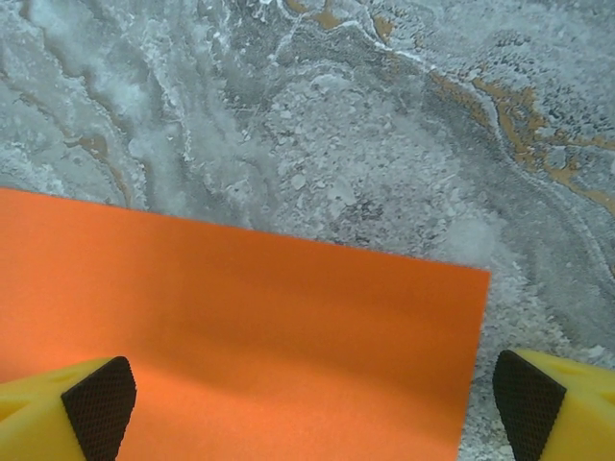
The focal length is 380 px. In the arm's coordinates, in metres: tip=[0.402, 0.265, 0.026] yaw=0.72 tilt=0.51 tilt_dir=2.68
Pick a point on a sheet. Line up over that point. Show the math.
Sheet: at (240, 336)
Where the gripper would land: (320, 360)
Offset right in the image ~ -0.023 m
Offset up in the image ~ 0.006 m
Image right, in the arm's axes = (cos(yaw), sin(yaw)) = (cos(0.72), sin(0.72)) = (0.752, 0.659)
Image up, in the arm's axes = (-sin(yaw), cos(yaw)) = (-0.659, 0.752)
Move = offset right * image right + offset up * image up = -0.023 * (0.752, 0.659) + 0.006 * (-0.659, 0.752) = (-0.021, -0.011) m
Goal = tip + move = (0.402, 0.265) + (-0.021, -0.011) = (0.381, 0.254) m
Length of the move = sqrt((-0.021)**2 + (-0.011)**2) = 0.024 m
Lined up before moving (within 0.02 m)? 0.024 >= 0.02, so no
